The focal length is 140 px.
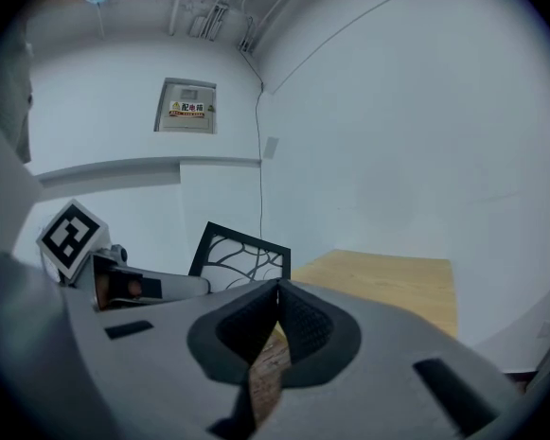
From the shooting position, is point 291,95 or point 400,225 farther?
point 291,95

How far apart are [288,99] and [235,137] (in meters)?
0.519

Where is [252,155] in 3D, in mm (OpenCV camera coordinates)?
(-187, -522, 1087)

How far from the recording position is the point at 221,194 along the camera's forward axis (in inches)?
40.08

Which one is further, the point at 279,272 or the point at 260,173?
the point at 260,173

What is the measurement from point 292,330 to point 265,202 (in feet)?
3.811

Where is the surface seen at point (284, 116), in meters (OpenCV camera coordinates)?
(0.072, -0.813, 0.966)

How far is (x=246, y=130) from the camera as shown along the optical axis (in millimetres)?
1056

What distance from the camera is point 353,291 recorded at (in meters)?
0.393

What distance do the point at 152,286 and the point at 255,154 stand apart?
3.797 ft

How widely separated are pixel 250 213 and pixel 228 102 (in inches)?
38.72

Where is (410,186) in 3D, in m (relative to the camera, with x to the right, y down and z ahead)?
(0.565, -0.130, 0.449)

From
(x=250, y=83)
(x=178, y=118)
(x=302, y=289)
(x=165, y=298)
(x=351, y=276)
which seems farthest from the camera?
(x=250, y=83)

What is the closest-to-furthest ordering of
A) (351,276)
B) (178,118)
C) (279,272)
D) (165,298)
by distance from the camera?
1. (165,298)
2. (279,272)
3. (351,276)
4. (178,118)

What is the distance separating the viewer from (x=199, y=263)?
0.185 meters

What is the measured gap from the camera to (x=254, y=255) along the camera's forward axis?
22.7 centimetres

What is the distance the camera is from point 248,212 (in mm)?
1136

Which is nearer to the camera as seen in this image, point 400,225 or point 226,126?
point 400,225

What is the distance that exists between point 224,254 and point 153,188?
104.1 centimetres

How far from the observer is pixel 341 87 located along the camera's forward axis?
56.5cm

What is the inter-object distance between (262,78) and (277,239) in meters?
1.661

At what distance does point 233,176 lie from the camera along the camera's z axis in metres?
1.065

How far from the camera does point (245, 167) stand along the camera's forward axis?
111.8 centimetres
